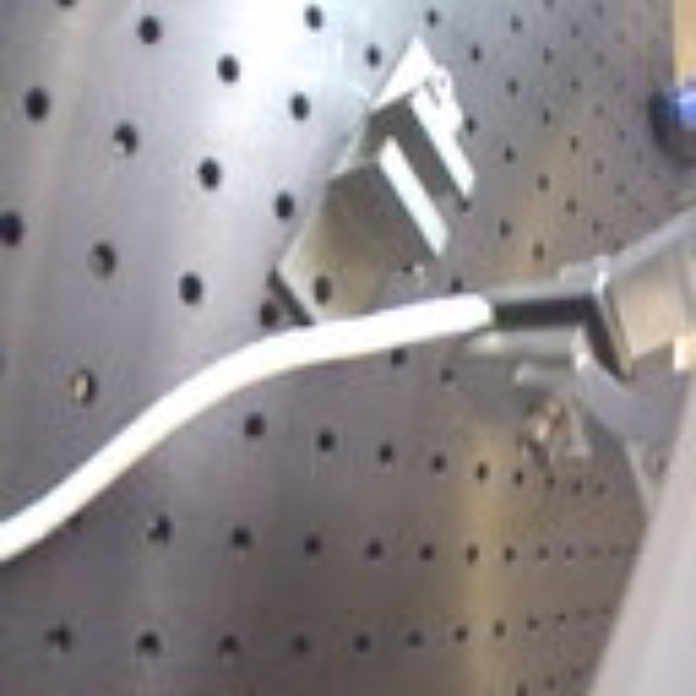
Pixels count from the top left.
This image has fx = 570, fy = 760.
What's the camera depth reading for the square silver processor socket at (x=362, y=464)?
I can't see the square silver processor socket here.

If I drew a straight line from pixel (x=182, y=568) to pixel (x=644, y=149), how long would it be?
30.6 cm.

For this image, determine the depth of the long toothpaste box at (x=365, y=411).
I can't answer that: there isn't a long toothpaste box in the photo.

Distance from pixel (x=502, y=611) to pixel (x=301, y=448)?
11.5 cm.

